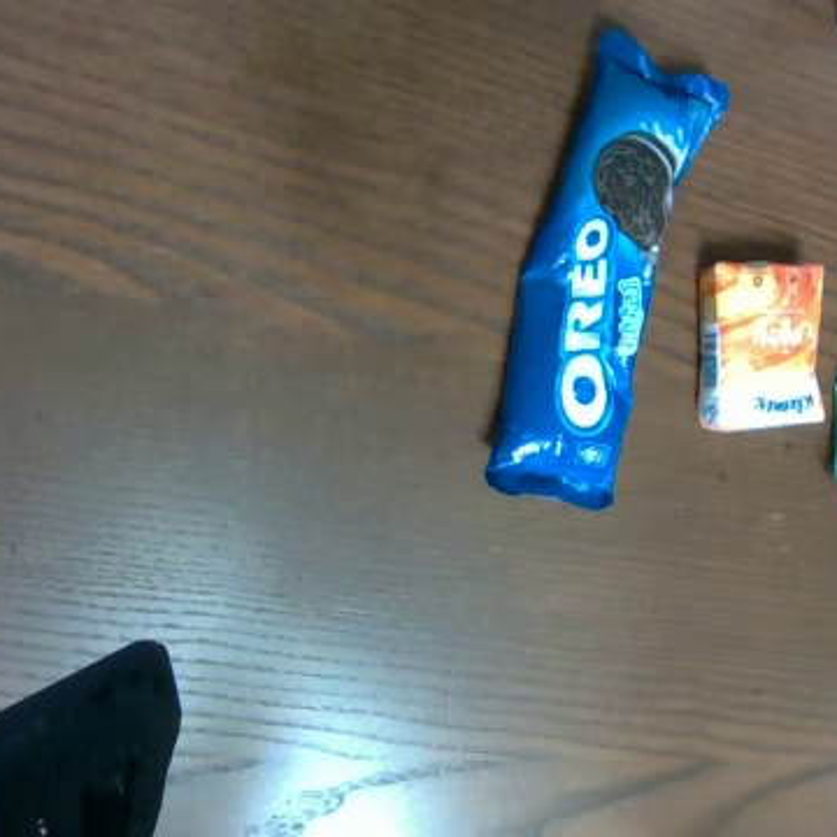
**Question:** Is the blue Oreo pack less or more of a hazard to an arm working on the left side of the view than to one on the right?
(A) more
(B) less
**Answer:** B

**Question:** Where, right or left, would the orange packet @ [761, 298] be in a left-right mirrored copy of the picture?
(A) right
(B) left
**Answer:** B

**Question:** A horizontal line sweeps down the photo from the top edge. Which of the blue Oreo pack or the orange packet @ [761, 298] does it touch first?
(A) the orange packet
(B) the blue Oreo pack
**Answer:** B

**Question:** In a Cartesian frame with y pointing up over the image, would subtracting the y of the blue Oreo pack from the y of the orange packet @ [761, 298] give a positive or negative number?
(A) positive
(B) negative
**Answer:** B

